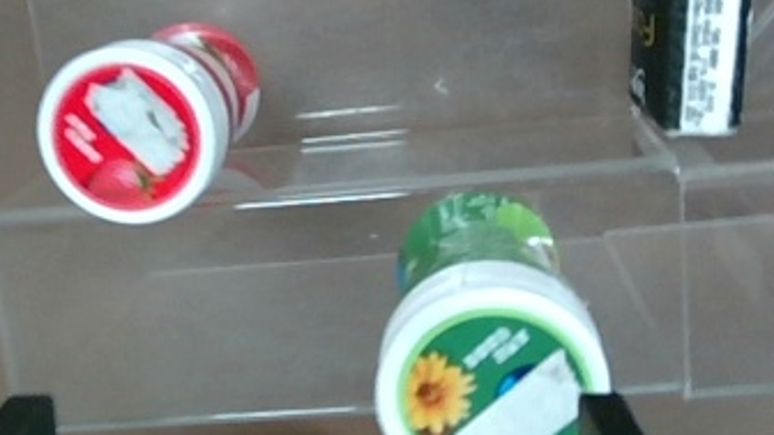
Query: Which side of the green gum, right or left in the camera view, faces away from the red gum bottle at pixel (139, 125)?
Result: Right
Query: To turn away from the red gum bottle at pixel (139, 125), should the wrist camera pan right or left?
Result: Right
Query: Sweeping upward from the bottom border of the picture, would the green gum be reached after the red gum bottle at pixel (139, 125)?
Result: No
